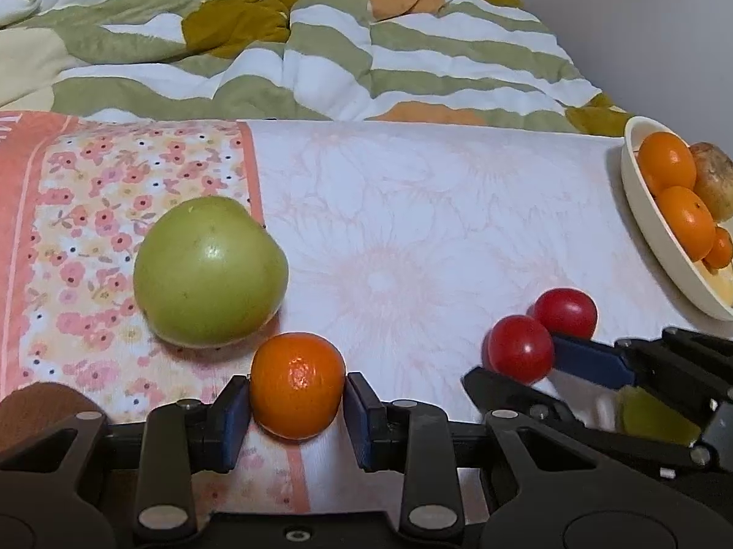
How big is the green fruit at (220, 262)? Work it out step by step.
Physical span ≈ 5.1 cm
Endpoints: (149, 327), (261, 226)
Span in the image = sqrt((261 - 149)^2 + (327 - 226)^2) = 151 px
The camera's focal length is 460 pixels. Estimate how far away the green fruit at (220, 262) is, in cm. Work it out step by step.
Depth = focal length * physical span / span in the image = 460 * 5.1 / 151 = 15.5 cm
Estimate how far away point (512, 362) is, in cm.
17.6
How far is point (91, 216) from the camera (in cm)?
19.0
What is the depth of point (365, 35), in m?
0.59
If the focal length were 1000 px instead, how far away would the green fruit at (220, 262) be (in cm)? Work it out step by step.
Depth = focal length * physical span / span in the image = 1000 * 5.1 / 151 = 33.8 cm
